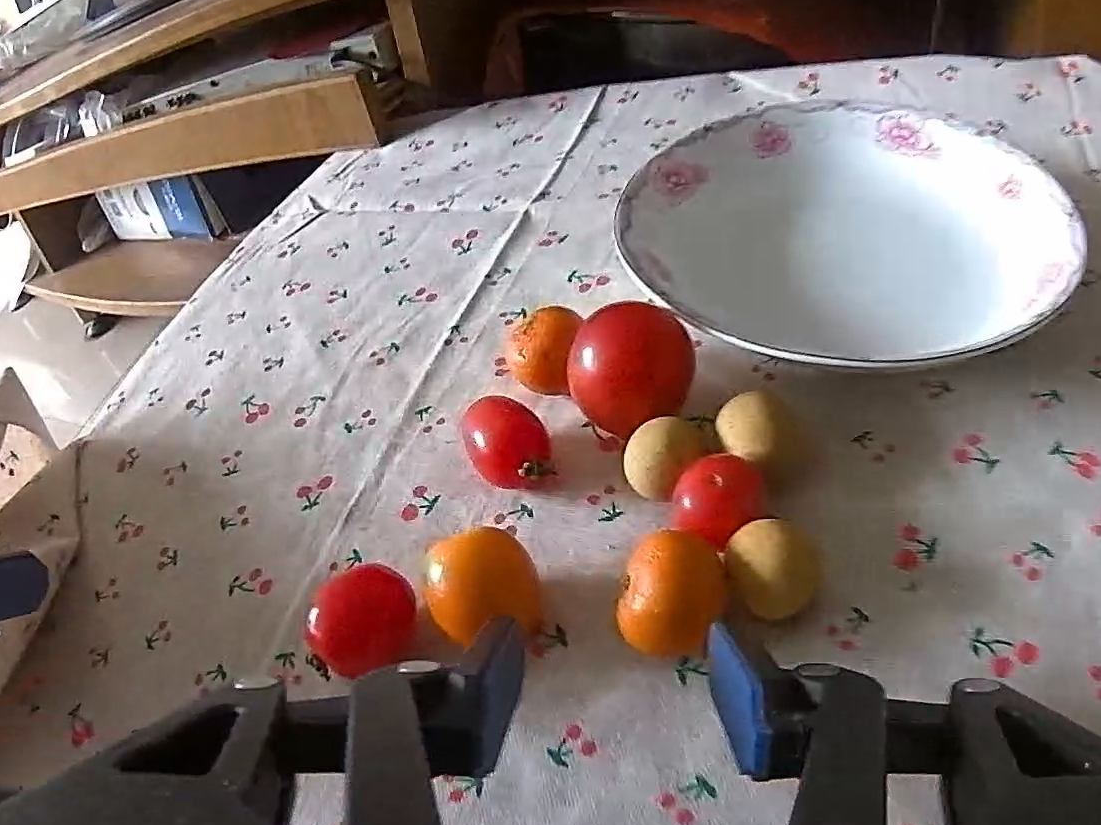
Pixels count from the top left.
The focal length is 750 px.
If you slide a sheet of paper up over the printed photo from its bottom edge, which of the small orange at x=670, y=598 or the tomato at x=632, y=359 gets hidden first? the small orange
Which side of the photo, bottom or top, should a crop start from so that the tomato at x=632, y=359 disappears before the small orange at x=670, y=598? top
